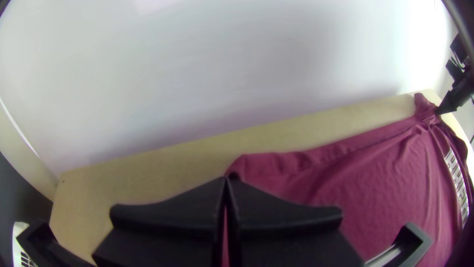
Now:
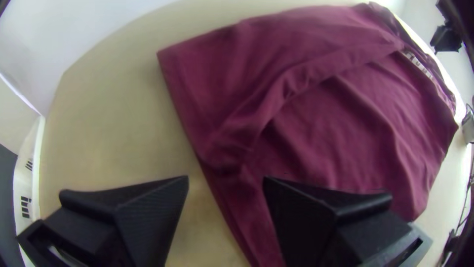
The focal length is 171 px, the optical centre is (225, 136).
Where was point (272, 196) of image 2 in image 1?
on the gripper
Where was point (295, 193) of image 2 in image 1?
on the gripper
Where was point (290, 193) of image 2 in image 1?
on the gripper
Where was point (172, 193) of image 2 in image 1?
on the gripper
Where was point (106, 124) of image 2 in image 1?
out of view
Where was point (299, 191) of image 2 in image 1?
on the gripper
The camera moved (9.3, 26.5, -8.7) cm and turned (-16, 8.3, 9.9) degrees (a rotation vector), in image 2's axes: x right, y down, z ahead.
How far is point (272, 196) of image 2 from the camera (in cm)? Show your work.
Match in image 1: it moves with the camera, so can't triangulate
Depth ≈ 9.1 cm
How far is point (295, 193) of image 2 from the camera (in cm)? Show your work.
Match in image 1: it moves with the camera, so can't triangulate
Depth ≈ 6.7 cm
